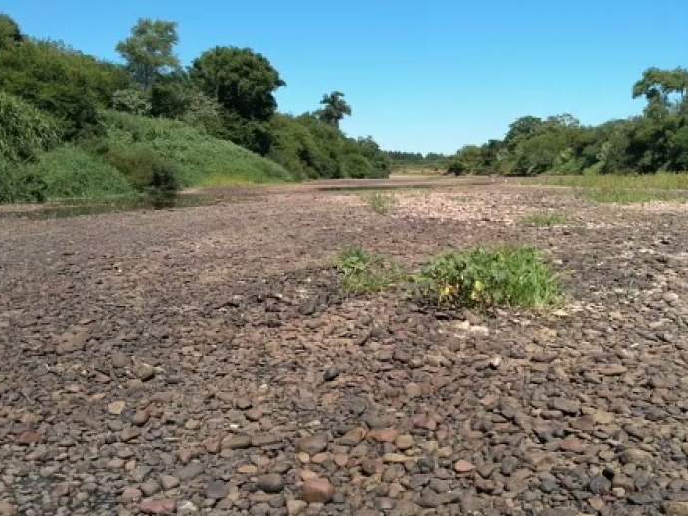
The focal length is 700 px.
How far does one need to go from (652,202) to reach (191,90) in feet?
176

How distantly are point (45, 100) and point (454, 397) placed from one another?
38.6 metres

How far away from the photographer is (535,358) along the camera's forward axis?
5.42m

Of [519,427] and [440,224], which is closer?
[519,427]

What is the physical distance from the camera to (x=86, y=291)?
813 cm

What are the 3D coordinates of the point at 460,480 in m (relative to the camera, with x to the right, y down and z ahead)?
(0.65, 1.25, 3.90)

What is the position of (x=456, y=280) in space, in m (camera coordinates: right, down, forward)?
(1.10, 0.22, 6.80)

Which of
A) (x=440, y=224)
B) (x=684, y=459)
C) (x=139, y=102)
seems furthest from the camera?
(x=139, y=102)

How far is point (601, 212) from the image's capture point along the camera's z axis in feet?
54.3

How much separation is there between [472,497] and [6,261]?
911 cm

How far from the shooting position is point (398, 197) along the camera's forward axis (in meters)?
25.0

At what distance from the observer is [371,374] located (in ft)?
17.5

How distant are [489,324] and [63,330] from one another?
393 cm

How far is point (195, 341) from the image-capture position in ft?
20.6

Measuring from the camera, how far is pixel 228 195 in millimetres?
33669

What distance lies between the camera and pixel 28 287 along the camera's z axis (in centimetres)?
850

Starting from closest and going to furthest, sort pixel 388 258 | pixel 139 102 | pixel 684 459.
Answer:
pixel 684 459, pixel 388 258, pixel 139 102

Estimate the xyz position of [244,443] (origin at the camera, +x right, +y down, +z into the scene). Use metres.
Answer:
(-0.63, 1.17, 4.41)

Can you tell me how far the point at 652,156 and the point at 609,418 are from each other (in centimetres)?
6204

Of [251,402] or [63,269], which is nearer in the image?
[251,402]

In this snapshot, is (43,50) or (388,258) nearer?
(388,258)

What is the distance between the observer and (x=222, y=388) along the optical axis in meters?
5.26

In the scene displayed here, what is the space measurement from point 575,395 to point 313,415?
1.81m
